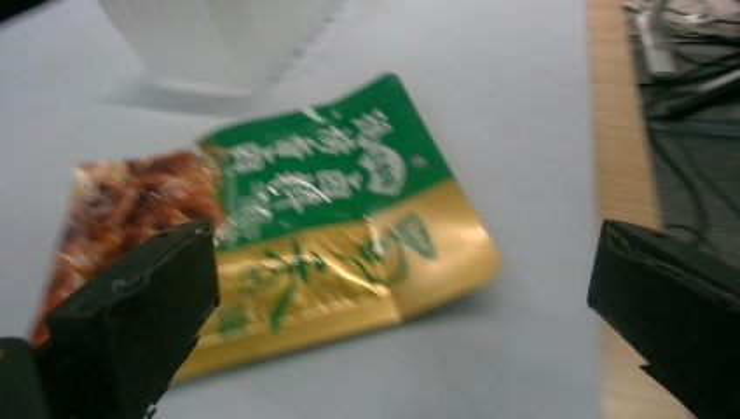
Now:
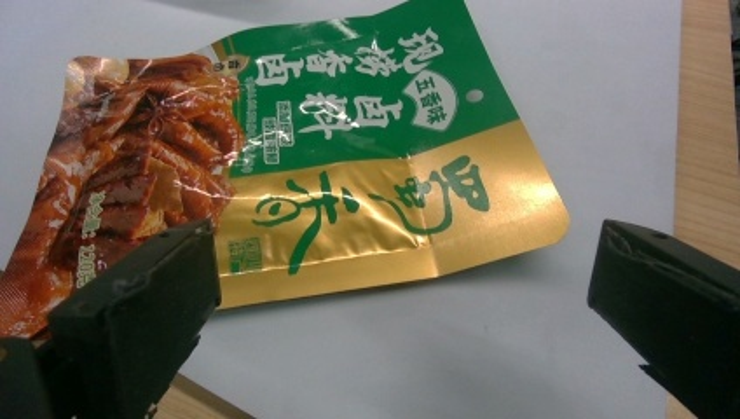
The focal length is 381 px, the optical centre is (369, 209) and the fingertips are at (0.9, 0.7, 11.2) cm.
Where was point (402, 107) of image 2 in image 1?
[359, 177]
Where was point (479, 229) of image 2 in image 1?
[429, 274]
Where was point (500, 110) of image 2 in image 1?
[438, 171]
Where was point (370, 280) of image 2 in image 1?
[340, 328]
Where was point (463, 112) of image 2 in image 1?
[409, 176]
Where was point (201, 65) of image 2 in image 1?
[187, 159]
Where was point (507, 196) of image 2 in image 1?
[449, 243]
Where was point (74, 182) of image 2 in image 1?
[79, 271]
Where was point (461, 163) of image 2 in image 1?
[410, 219]
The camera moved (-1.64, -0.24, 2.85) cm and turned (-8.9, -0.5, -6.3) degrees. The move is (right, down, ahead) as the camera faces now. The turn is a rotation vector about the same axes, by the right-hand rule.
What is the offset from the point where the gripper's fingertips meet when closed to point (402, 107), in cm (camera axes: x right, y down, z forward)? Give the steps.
Match in image 1: (359, 177)
Lens distortion: small
Without the rotation = (359, 177) rotated by (8.9, 0.5, 6.3) degrees = (369, 115)
Shift in x = 369 − 402 = -33 px
Pixels from centre = 369 − 369 = 0 px
Depth = (focal length × move right − pixels from centre × move ahead) ÷ shift = (381 × (-1.64) − 0 × 2.85) ÷ (-33) = (-624.84 − 0) ÷ (-33) = -624.84 ÷ (-33) = 18.9 cm
Right of the camera = (x − centre x) × depth ÷ focal length = (402 − 369) × 18.9 ÷ 381 = 1.6 cm
Down from the camera = (y − centre y) × depth ÷ focal length = (107 − 209) × 18.9 ÷ 381 = -5.1 cm
From the fingertips = (right, down, depth) − fingertips = (1.6, -5.1, 18.9) − (0.9, 0.7, 11.2) = (0.7, -5.8, 7.7) cm
Between the fingers? no
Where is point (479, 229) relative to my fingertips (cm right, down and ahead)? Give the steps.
Match in image 1: (429, 274)
Lens distortion: small
Without the rotation = (429, 274) rotated by (8.9, 0.5, 6.3) degrees = (427, 221)
Shift in x = 427 − 479 = -52 px
Pixels from centre = 427 − 369 = 58 px
Depth = (focal length × move right − pixels from centre × move ahead) ÷ shift = (381 × (-1.64) − 58 × 2.85) ÷ (-52) = (-624.84 − 165.3) ÷ (-52) = -790.14 ÷ (-52) = 15.2 cm
Right of the camera = (x − centre x) × depth ÷ focal length = (479 − 369) × 15.2 ÷ 381 = 4.4 cm
Down from the camera = (y − centre y) × depth ÷ focal length = (229 − 209) × 15.2 ÷ 381 = 0.8 cm
From the fingertips = (right, down, depth) − fingertips = (4.4, 0.8, 15.2) − (0.9, 0.7, 11.2) = (3.5, 0.1, 4.0) cm
Between the fingers? no
